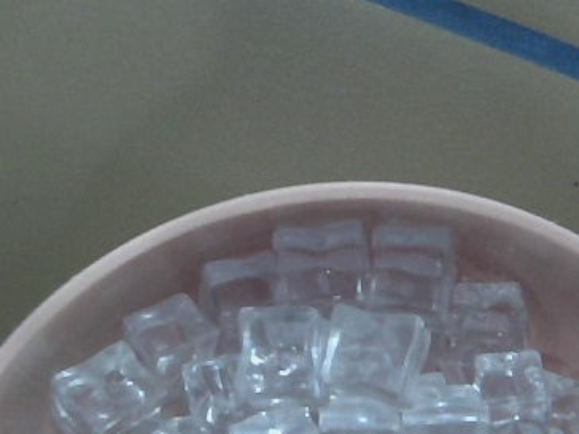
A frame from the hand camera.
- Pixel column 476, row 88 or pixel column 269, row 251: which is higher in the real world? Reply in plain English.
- It's pixel column 269, row 251.
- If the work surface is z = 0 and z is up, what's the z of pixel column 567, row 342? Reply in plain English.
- It's 5.0 cm up.
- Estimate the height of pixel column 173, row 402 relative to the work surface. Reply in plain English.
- It's 4.8 cm up.
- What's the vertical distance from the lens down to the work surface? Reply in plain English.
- It's 25.4 cm up.
